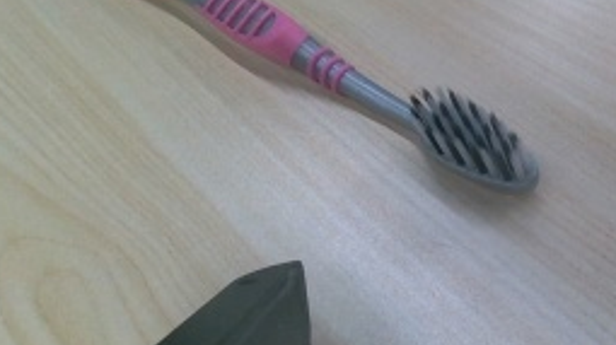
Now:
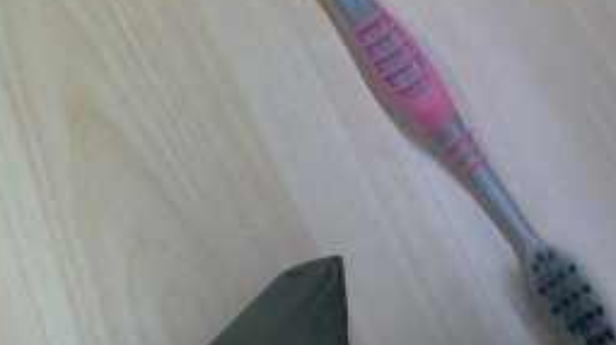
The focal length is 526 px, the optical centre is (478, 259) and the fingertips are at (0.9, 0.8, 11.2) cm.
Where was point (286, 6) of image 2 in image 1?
[147, 27]
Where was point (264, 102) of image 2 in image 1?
[135, 97]
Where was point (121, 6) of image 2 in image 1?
out of view
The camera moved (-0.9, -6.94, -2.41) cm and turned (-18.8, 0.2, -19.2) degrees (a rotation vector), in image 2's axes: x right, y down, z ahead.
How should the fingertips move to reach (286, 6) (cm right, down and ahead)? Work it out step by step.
Same point in image 1: (147, 27)
Lens distortion: small
Corrected for the turn = (147, 27) rotated by (18.8, -0.2, 19.2) degrees = (205, -363)
Parallax in y = -363 - 6 = -369 px
Pixels from centre = -363 - 259 = -622 px
Depth = (focal length * move down - pixels from centre * move ahead) / parallax = (526 * (-6.94) - (-622) * (-2.41)) / (-369) = (-3650.44 - 1499.02) / (-369) = -5149.46 / (-369) = 14.0 cm
Right of the camera = (x - centre x) * depth / focal length = (286 - 478) * 14.0 / 526 = -5.1 cm
Down from the camera = (y - centre y) * depth / focal length = (6 - 259) * 14.0 / 526 = -6.7 cm
Offset = (right, down, depth) - fingertips = (-5.1, -6.7, 14.0) - (0.9, 0.8, 11.2) = (-6.0, -7.5, 2.8) cm
Between the fingers? no
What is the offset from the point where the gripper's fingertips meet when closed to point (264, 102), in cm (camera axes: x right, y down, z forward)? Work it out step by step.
Same point in image 1: (135, 97)
Lens distortion: small
Corrected for the turn = (135, 97) rotated by (18.8, -0.2, 19.2) degrees = (176, -260)
Parallax in y = -260 - 102 = -362 px
Pixels from centre = -260 - 259 = -519 px
Depth = (focal length * move down - pixels from centre * move ahead) / parallax = (526 * (-6.94) - (-519) * (-2.41)) / (-362) = (-3650.44 - 1250.79) / (-362) = -4901.23 / (-362) = 13.5 cm
Right of the camera = (x - centre x) * depth / focal length = (264 - 478) * 13.5 / 526 = -5.5 cm
Down from the camera = (y - centre y) * depth / focal length = (102 - 259) * 13.5 / 526 = -4.0 cm
Offset = (right, down, depth) - fingertips = (-5.5, -4.0, 13.5) - (0.9, 0.8, 11.2) = (-6.4, -4.8, 2.3) cm
Between the fingers? no
